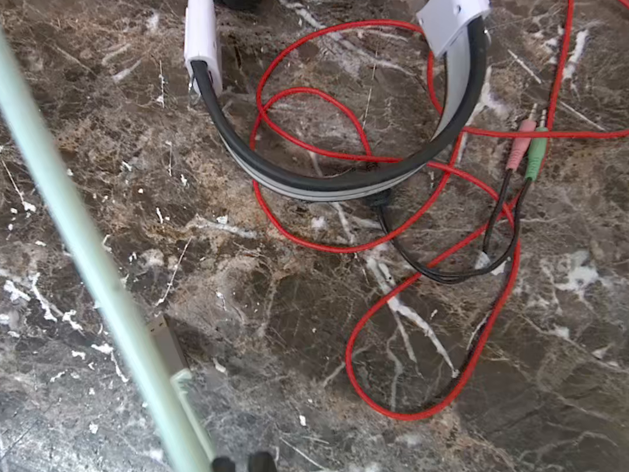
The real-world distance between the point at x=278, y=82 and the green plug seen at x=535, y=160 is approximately 17.0 cm.
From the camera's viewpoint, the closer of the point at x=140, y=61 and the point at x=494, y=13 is the point at x=140, y=61.
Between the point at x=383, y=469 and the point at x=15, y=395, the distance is 22.4 cm.
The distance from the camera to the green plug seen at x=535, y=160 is 27.8 cm.
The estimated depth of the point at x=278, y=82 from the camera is 27.7 cm.
